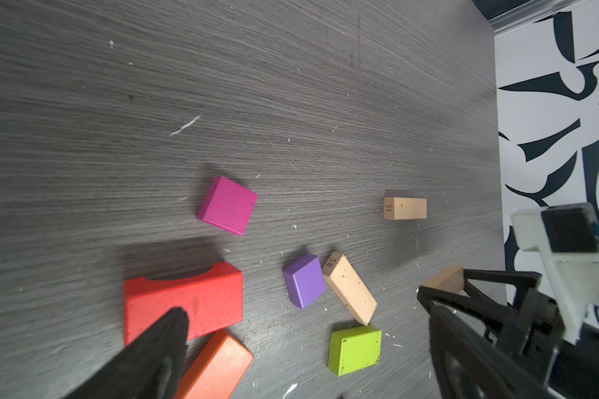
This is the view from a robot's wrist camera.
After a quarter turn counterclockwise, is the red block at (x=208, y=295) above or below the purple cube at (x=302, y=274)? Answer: below
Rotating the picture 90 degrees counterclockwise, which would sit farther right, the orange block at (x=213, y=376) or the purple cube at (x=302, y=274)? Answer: the orange block
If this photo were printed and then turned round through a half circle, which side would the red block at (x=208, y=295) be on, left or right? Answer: right
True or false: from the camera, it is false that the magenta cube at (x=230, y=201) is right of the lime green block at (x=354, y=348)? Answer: true
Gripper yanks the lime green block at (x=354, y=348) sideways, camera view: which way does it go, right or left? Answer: left
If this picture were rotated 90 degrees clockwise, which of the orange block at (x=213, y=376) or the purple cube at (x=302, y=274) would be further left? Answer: the orange block
